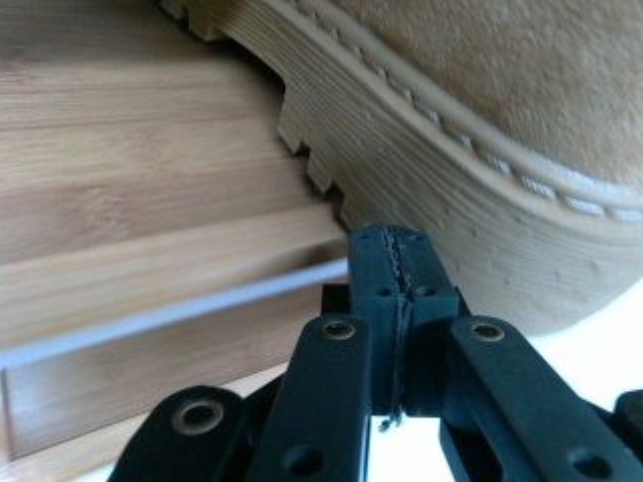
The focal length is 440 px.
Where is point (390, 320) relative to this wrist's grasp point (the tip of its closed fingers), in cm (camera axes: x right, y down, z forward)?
(-0.4, 0.7, -3.2)

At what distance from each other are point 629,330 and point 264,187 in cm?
43.7

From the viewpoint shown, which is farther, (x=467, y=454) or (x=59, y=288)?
(x=59, y=288)

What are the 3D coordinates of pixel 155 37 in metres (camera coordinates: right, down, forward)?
(-0.060, -0.075, 0.163)

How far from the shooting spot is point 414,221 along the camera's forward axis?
0.378 ft

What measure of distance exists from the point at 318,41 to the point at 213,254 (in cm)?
7.0

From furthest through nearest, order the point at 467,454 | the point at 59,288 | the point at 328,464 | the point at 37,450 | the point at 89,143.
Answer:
the point at 37,450 → the point at 89,143 → the point at 59,288 → the point at 467,454 → the point at 328,464

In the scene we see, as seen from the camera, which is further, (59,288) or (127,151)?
(127,151)

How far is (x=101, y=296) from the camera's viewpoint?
100 millimetres

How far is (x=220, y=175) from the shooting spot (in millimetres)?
135

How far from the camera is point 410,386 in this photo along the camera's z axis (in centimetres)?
8.2

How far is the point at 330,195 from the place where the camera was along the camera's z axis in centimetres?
14.8

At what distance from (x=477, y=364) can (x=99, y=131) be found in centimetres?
12.1

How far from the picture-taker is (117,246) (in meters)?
0.11

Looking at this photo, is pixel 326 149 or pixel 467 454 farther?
pixel 326 149

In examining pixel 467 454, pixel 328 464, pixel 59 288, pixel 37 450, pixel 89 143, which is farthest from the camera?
pixel 37 450

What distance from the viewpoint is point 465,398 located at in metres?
0.07

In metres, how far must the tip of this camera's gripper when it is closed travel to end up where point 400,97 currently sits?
0.05

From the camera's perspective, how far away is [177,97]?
149 millimetres

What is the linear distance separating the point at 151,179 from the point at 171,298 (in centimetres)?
3.9

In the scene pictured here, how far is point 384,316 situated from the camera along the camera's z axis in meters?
0.08

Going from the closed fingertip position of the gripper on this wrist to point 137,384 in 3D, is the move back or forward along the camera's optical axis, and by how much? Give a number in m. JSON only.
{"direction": "forward", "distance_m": 0.155}

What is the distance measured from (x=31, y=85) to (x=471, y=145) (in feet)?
0.42

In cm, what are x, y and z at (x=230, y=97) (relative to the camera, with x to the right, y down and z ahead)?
(-3.2, -5.1, 15.8)

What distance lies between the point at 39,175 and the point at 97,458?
189 millimetres

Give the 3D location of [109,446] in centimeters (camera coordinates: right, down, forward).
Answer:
(-11.5, 11.3, 24.5)

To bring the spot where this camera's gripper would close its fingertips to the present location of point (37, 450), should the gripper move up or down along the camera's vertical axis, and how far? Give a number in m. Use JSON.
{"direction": "down", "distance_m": 0.102}
